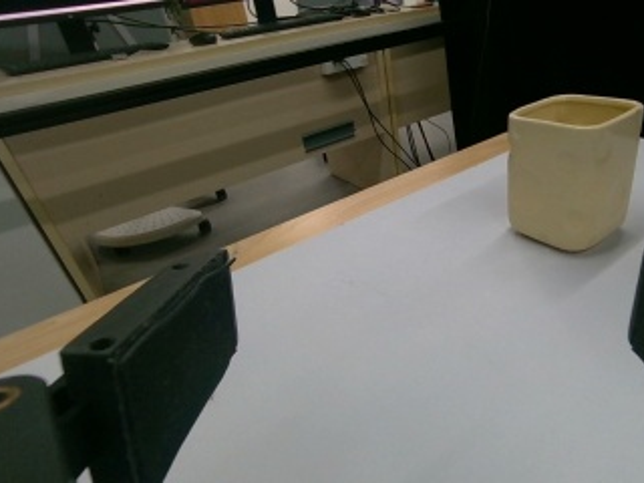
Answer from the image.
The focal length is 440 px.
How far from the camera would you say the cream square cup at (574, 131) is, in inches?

About 12.2 inches.

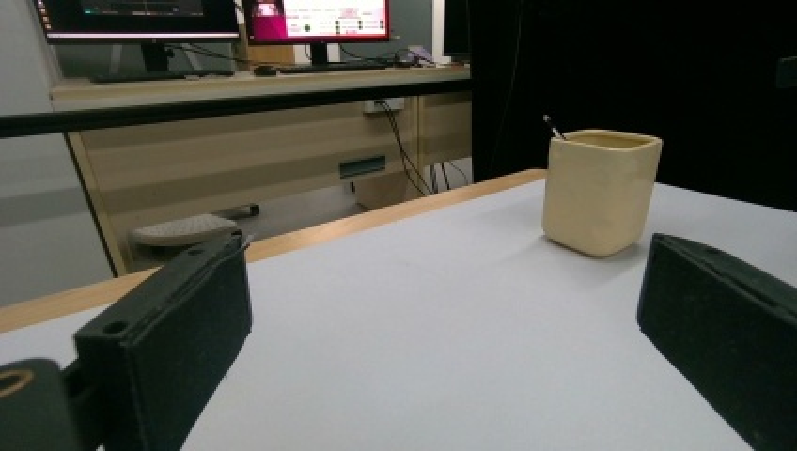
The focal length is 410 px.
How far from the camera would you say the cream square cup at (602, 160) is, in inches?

About 14.2 inches.

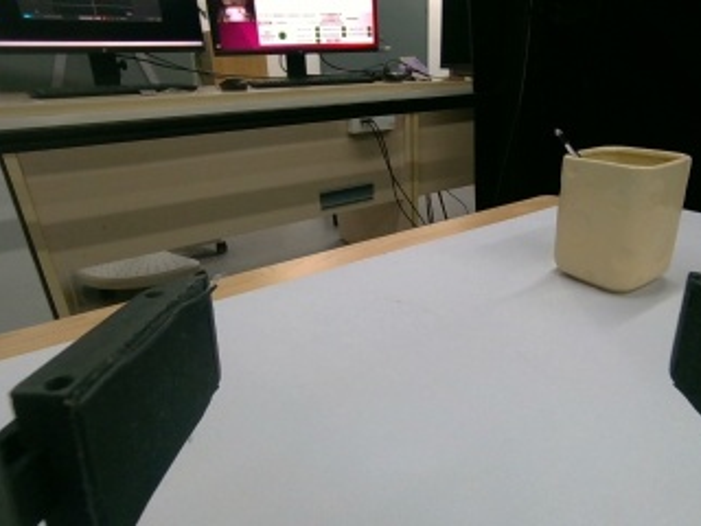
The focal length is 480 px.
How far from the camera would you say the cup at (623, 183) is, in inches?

About 14.4 inches.

